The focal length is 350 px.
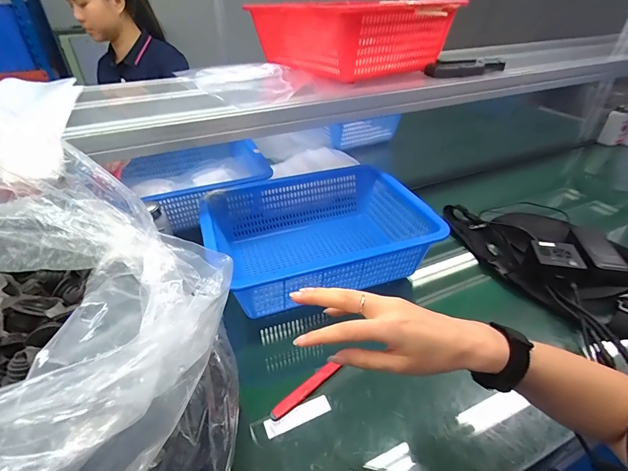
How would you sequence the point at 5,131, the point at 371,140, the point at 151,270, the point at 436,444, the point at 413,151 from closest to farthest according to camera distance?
the point at 151,270
the point at 436,444
the point at 5,131
the point at 371,140
the point at 413,151

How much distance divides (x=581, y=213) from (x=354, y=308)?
1494 mm

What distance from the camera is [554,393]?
0.32 meters

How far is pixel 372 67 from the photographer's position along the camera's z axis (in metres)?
0.62

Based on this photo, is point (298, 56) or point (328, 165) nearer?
point (298, 56)

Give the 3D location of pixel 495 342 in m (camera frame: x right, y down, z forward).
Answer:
(0.159, 0.093, 0.304)

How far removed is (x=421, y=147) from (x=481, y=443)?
1.09 meters

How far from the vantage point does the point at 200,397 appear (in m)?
0.27

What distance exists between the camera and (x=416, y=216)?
0.65m

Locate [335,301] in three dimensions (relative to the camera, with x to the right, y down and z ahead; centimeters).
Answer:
(1.9, 5.9, 31.2)

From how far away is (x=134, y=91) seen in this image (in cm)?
67.7

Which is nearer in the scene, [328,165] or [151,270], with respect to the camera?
[151,270]

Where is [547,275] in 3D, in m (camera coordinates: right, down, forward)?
(0.408, 0.069, 0.607)

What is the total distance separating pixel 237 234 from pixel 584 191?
53.27 inches

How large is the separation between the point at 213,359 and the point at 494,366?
248 mm

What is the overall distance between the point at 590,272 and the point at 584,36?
0.95 metres

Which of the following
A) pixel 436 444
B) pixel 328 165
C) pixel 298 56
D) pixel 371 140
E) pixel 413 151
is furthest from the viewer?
pixel 413 151

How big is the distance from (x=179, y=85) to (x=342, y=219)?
435mm

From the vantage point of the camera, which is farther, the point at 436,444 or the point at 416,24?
the point at 416,24

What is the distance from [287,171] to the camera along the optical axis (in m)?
1.01

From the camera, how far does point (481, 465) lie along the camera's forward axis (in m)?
0.40

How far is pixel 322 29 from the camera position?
1.915 ft

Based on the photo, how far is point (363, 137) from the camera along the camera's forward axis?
3.794ft
